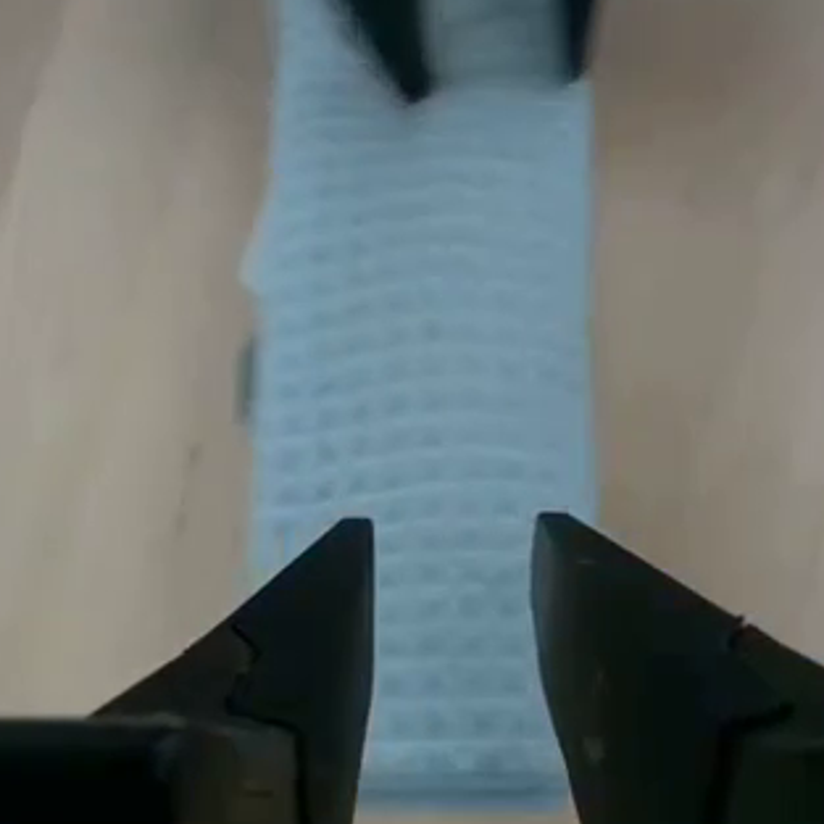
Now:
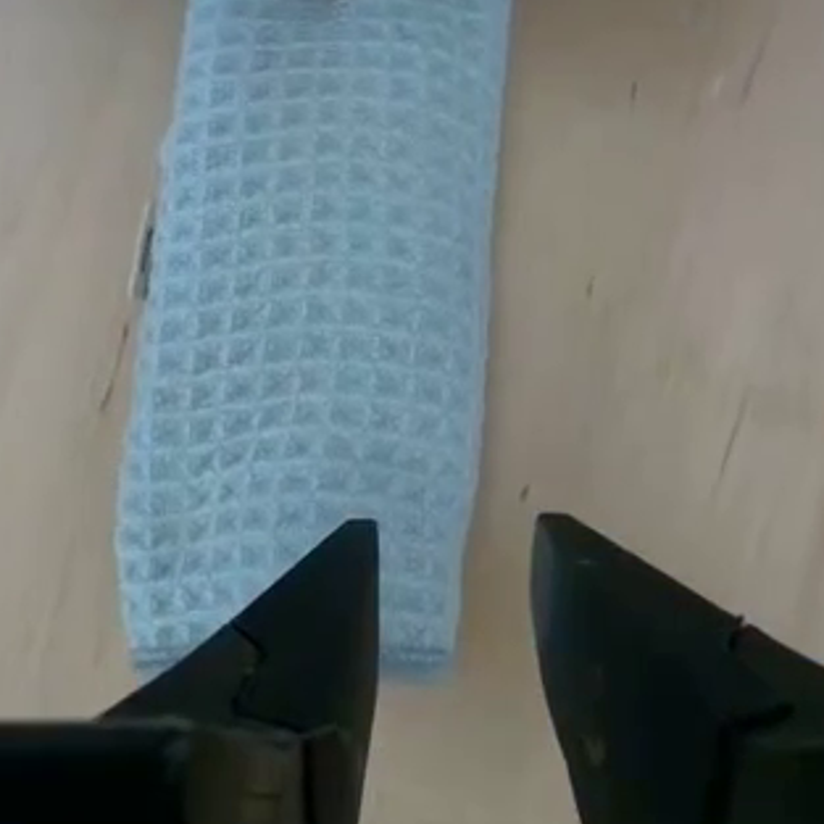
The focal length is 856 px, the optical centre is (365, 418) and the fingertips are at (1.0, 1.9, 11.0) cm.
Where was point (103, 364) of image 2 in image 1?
[178, 488]
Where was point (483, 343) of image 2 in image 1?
[585, 465]
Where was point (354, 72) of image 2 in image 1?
[444, 190]
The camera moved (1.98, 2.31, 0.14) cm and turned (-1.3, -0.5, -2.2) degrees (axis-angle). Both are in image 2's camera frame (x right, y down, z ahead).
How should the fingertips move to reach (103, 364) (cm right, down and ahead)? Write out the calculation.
In image 1: (178, 488)
Lens distortion: small
With the camera's turn undone = (178, 488) rotated by (1.3, 0.5, 2.2) degrees = (184, 461)
Disparity in y = 461 - 364 = 97 px
Pixels from centre = 461 - 418 = 43 px
Depth = (focal length * move down - pixels from centre * move ahead) / disparity = (856 * 2.31 - 43 * 0.14) / 97 = (1977.36 - 6.02) / 97 = 1971.34 / 97 = 20.3 cm
Right of the camera = (x - centre x) * depth / focal length = (103 - 365) * 20.3 / 856 = -6.2 cm
Down from the camera = (y - centre y) * depth / focal length = (364 - 418) * 20.3 / 856 = -1.3 cm
From the fingertips = (right, down, depth) - fingertips = (-6.2, -1.3, 20.3) - (1.0, 1.9, 11.0) = (-7.2, -3.2, 9.3) cm
Would the fingertips close on that exact spot? no
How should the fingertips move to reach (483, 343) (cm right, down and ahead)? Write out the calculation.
In image 1: (585, 465)
Lens distortion: small
With the camera's turn undone = (585, 465) rotated by (1.3, 0.5, 2.2) degrees = (591, 454)
Disparity in y = 454 - 343 = 111 px
Pixels from centre = 454 - 418 = 36 px
Depth = (focal length * move down - pixels from centre * move ahead) / disparity = (856 * 2.31 - 36 * 0.14) / 111 = (1977.36 - 5.04) / 111 = 1972.32 / 111 = 17.8 cm
Right of the camera = (x - centre x) * depth / focal length = (483 - 365) * 17.8 / 856 = 2.5 cm
Down from the camera = (y - centre y) * depth / focal length = (343 - 418) * 17.8 / 856 = -1.6 cm
From the fingertips = (right, down, depth) - fingertips = (2.5, -1.6, 17.8) - (1.0, 1.9, 11.0) = (1.5, -3.5, 6.8) cm
Would the fingertips close on that exact spot? no
